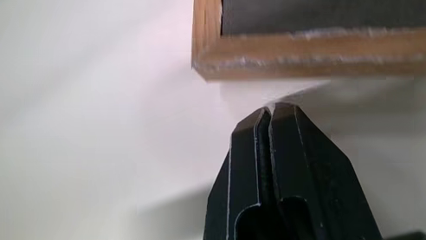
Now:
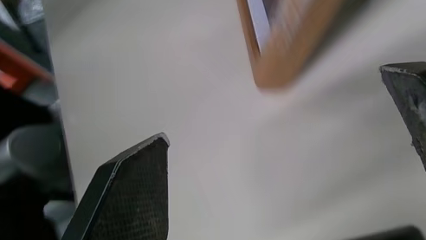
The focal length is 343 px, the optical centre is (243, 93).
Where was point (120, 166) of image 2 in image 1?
on the gripper
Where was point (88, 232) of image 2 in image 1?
on the gripper
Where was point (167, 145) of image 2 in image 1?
on the gripper
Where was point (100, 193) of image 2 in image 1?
on the gripper
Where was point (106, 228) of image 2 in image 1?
on the gripper
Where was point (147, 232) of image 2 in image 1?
on the gripper
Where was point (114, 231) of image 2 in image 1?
on the gripper
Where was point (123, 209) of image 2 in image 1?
on the gripper
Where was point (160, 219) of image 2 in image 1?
on the gripper
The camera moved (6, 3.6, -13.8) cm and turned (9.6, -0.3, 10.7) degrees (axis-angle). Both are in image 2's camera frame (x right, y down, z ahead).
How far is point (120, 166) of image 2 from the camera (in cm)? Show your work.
Match in image 1: it moves with the camera, so can't triangulate
Depth by eye: about 8.0 cm
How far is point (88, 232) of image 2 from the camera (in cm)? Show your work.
Match in image 1: it moves with the camera, so can't triangulate
Depth by eye: about 6.4 cm
